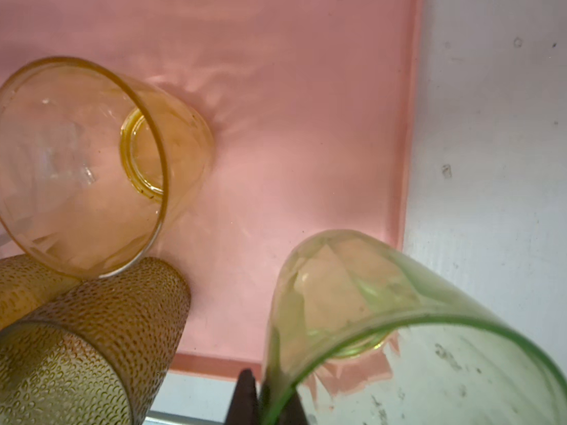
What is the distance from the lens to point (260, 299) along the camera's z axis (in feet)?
0.79

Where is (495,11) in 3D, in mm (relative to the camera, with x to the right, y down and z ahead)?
(112, -100, 184)

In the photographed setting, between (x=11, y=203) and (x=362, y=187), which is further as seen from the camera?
(x=362, y=187)

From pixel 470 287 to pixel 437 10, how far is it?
0.15 meters

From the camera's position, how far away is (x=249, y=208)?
0.22 meters

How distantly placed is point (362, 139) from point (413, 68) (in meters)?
0.04

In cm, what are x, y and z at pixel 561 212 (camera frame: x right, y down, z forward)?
(15.6, -0.1, 20.5)

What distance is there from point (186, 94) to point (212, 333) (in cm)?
15.6

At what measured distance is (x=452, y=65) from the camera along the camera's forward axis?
0.19m

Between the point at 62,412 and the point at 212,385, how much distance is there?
0.11 metres

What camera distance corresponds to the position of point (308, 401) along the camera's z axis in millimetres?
127

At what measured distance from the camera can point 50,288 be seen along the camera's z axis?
213 mm

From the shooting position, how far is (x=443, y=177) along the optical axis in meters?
0.21

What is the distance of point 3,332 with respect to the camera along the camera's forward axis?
14.9 centimetres

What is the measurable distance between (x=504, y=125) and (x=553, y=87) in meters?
0.03

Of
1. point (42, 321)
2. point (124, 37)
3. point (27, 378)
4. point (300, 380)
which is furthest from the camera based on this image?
point (124, 37)

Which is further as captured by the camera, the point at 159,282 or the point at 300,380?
the point at 159,282

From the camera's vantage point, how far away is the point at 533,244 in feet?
0.69

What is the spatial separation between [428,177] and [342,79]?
0.245 feet

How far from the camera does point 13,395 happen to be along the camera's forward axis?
169 mm

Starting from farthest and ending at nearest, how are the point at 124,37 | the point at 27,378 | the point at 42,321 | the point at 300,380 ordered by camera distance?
the point at 124,37, the point at 27,378, the point at 42,321, the point at 300,380

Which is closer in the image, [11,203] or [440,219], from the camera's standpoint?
[11,203]

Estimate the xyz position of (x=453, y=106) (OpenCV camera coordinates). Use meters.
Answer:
(0.095, -0.056, 0.198)
